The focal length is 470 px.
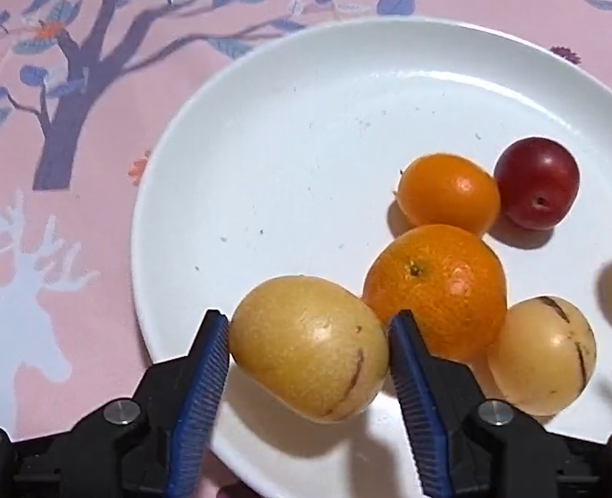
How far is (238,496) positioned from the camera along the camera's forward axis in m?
0.14

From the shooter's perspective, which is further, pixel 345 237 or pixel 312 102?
pixel 312 102

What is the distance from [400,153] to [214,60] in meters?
0.13

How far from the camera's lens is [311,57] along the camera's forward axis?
228mm

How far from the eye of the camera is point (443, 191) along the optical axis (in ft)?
0.55

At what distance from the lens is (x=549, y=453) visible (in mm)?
66

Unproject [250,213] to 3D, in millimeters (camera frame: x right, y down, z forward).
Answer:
(-23, -15, 196)

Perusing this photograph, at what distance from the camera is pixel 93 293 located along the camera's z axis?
7.17 inches

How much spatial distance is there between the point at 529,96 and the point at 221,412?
0.23m

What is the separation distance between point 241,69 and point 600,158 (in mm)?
193

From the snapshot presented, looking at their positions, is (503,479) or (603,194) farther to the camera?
(603,194)

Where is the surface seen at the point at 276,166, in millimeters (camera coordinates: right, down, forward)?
(-13, -37, 210)

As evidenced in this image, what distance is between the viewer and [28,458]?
2.72 inches

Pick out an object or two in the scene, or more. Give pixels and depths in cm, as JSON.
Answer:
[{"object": "pear-like fruit", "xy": [311, 358], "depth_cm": 10.6}, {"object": "red plum", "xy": [537, 182], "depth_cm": 16.9}, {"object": "pale striped fruit", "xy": [542, 355], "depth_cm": 13.1}, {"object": "white plate", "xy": [315, 132], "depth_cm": 22.3}]

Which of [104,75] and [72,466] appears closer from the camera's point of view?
[72,466]

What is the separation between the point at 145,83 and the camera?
25.7 cm

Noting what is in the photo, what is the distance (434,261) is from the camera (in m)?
0.14

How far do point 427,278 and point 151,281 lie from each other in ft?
0.29
